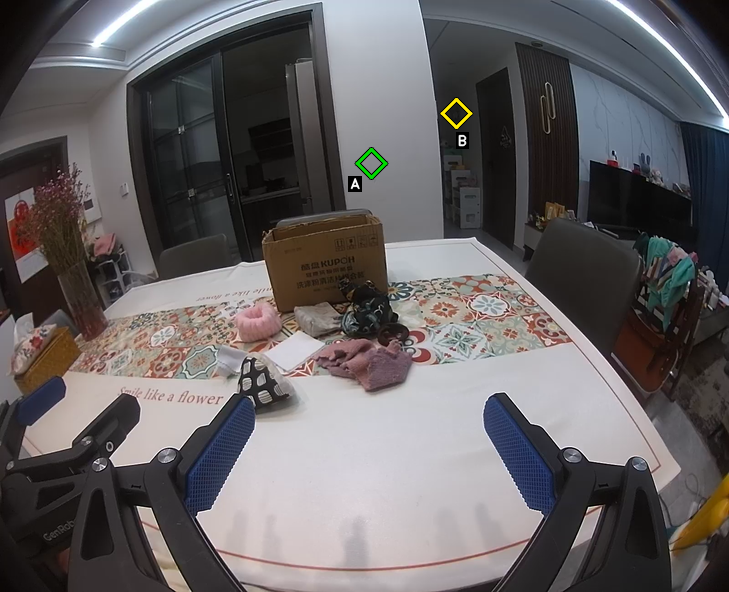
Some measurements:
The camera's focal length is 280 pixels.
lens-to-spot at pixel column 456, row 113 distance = 3.3m
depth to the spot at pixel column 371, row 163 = 1.5m
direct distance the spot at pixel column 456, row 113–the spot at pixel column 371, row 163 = 3.1m
